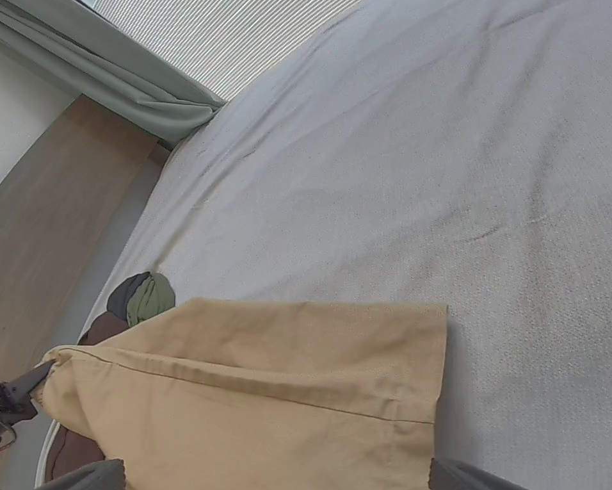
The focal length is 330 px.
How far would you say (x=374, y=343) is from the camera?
0.651ft

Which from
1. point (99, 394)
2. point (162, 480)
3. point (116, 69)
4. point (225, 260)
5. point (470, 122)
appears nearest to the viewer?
point (162, 480)

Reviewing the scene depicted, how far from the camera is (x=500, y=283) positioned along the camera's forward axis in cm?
19.8

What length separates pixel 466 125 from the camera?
0.302 meters

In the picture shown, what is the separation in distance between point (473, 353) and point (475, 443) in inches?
2.11

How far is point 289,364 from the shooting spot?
8.75 inches

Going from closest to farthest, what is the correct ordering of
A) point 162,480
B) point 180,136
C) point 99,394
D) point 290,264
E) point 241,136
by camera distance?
point 162,480, point 99,394, point 290,264, point 241,136, point 180,136

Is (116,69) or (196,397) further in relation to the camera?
(116,69)

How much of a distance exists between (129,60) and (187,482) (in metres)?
1.361

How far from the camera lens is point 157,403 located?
0.720 feet

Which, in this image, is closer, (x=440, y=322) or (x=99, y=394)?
(x=440, y=322)

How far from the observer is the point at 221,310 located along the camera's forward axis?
0.882ft

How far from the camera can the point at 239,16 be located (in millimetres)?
1060

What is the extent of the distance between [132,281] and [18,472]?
2.301 feet

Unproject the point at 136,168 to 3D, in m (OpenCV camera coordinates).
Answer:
(-0.682, -0.331, 1.253)

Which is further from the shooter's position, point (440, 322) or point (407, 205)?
point (407, 205)

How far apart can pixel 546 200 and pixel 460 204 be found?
6.6 cm

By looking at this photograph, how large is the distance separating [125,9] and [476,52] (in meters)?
1.237

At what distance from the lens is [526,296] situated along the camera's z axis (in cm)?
18.1

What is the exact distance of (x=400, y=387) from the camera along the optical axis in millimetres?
166

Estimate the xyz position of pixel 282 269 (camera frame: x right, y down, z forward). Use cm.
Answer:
(-2.6, 2.7, 36.3)

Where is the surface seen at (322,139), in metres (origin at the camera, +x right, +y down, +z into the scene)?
(0.025, -0.153, 0.479)

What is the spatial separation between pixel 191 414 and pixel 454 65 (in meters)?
0.458
